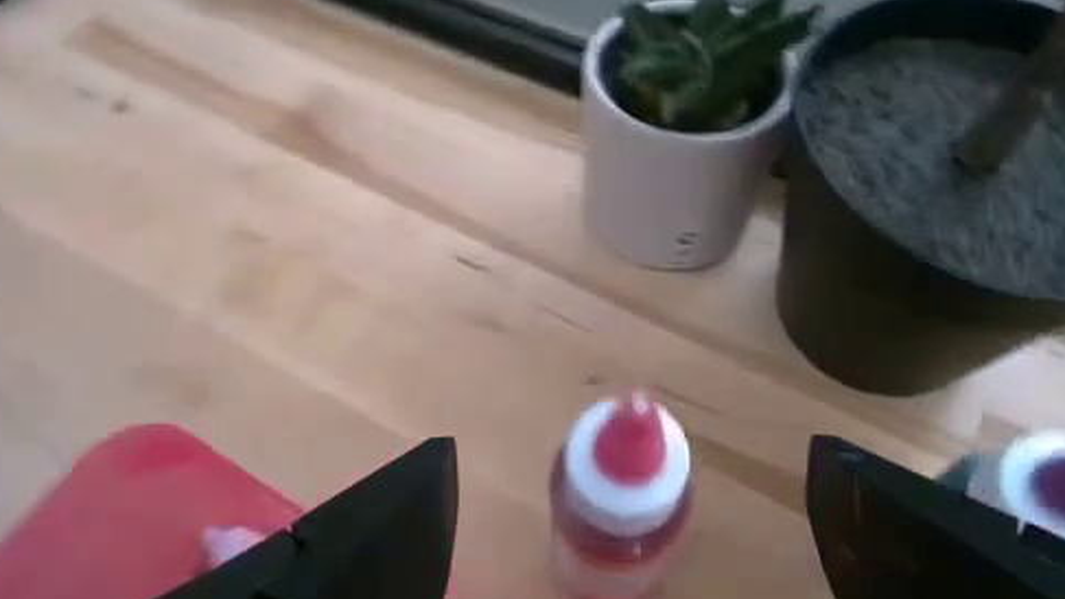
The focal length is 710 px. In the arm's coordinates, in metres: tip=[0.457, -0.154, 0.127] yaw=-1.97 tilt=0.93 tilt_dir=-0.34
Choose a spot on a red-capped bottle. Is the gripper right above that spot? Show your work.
Red-capped bottle: at (622, 490)
Spot straight below the gripper: (643, 577)
Offset right in the image ≈ -0.003 m
Offset up in the image ≈ 0.011 m
Image right, in the arm's axes = (cos(yaw), sin(yaw)) = (cos(-1.97), sin(-1.97)) = (-0.389, -0.921)
Image up, in the arm's axes = (-sin(yaw), cos(yaw)) = (0.921, -0.389)
Move = offset right · image right + offset up · image up = -0.003 · (-0.389, -0.921) + 0.011 · (0.921, -0.389) = (0.011, -0.002) m
Goal = tip + move = (0.457, -0.154) + (0.011, -0.002) = (0.468, -0.156) m
Length of the move = √(0.011² + (-0.002)²) = 0.011 m
Lined up (within 0.02 m)? 0.011 < 0.02, so yes
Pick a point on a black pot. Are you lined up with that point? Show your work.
Black pot: at (895, 326)
Spot straight below the gripper: (643, 577)
Offset right in the image ≈ 0.079 m
Offset up in the image ≈ 0.076 m
Image right, in the arm's axes = (cos(yaw), sin(yaw)) = (cos(-1.97), sin(-1.97)) = (-0.389, -0.921)
Image up, in the arm's axes = (-sin(yaw), cos(yaw)) = (0.921, -0.389)
Move = offset right · image right + offset up · image up = 0.079 · (-0.389, -0.921) + 0.076 · (0.921, -0.389) = (0.039, -0.102) m
Goal = tip + move = (0.457, -0.154) + (0.039, -0.102) = (0.496, -0.256) m
Length of the move = √(0.039² + (-0.102)²) = 0.109 m
Lined up (within 0.02 m)? 0.109 ≥ 0.02, so no
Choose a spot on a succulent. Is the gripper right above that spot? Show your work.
Succulent: at (700, 57)
Spot straight below the gripper: (643, 577)
Offset right in the image ≈ 0.026 m
Offset up in the image ≈ 0.157 m
Image right, in the arm's axes = (cos(yaw), sin(yaw)) = (cos(-1.97), sin(-1.97)) = (-0.389, -0.921)
Image up, in the arm's axes = (-sin(yaw), cos(yaw)) = (0.921, -0.389)
Move = offset right · image right + offset up · image up = 0.026 · (-0.389, -0.921) + 0.157 · (0.921, -0.389) = (0.134, -0.085) m
Goal = tip + move = (0.457, -0.154) + (0.134, -0.085) = (0.591, -0.239) m
Length of the move = √(0.134² + (-0.085)²) = 0.159 m
Lined up (within 0.02 m)? 0.159 ≥ 0.02, so no
